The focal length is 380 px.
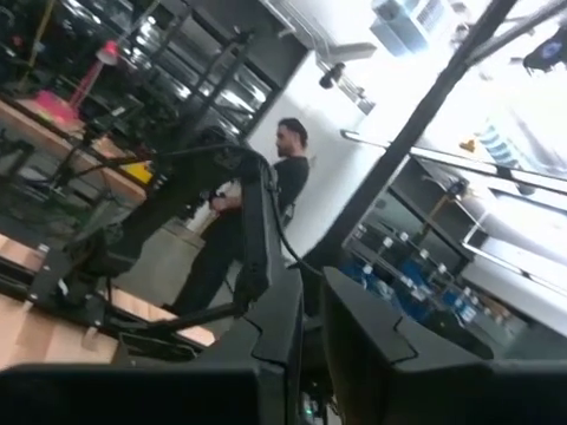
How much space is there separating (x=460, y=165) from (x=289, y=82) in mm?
2541

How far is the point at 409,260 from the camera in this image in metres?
5.139

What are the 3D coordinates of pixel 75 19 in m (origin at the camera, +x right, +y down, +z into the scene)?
(-2.057, -1.905, 3.732)

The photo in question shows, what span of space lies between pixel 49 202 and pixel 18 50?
1.938 metres

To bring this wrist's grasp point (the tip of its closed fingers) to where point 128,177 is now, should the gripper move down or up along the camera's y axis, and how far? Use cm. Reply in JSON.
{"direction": "up", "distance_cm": 19.0}

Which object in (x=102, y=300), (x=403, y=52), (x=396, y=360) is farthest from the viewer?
(x=403, y=52)

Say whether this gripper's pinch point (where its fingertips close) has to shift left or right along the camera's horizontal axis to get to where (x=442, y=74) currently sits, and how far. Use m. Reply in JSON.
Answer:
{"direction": "right", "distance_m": 0.302}

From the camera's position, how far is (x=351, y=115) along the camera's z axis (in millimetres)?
4802

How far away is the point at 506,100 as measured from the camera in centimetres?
327.5

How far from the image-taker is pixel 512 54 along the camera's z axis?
2794mm

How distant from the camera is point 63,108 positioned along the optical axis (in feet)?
7.123

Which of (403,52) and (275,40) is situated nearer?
(403,52)

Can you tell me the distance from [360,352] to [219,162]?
0.501m

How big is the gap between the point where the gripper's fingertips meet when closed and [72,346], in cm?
60.9

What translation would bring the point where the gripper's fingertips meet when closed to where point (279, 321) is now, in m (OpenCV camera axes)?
(-0.010, 0.000, -0.037)

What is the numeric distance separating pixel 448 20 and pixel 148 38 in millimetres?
3069

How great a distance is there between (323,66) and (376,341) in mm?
5120

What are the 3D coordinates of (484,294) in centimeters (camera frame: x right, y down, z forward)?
(260.3, 106.3, 494.2)

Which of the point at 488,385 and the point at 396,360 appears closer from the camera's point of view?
the point at 488,385

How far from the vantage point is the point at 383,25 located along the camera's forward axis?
113.02 inches

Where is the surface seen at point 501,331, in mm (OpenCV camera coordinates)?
(2793, 1523, 4887)

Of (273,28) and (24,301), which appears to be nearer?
(24,301)

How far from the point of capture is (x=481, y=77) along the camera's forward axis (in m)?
3.276

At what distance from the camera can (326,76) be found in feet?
15.455

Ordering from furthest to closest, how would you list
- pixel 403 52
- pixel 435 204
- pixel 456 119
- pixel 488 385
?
pixel 435 204 > pixel 456 119 > pixel 403 52 > pixel 488 385

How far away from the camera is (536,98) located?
295.8cm

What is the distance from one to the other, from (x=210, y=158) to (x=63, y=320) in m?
0.371
